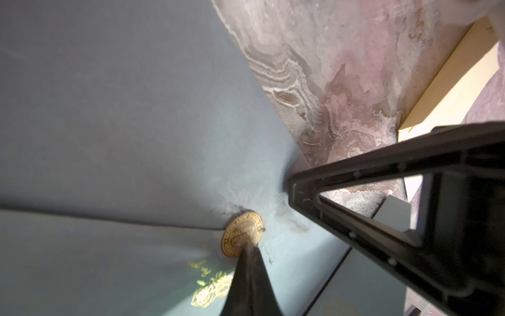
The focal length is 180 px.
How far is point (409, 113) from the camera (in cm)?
14.8
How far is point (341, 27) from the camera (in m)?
0.091
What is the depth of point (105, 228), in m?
0.060
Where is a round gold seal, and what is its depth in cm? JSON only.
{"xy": [242, 233], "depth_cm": 9.2}
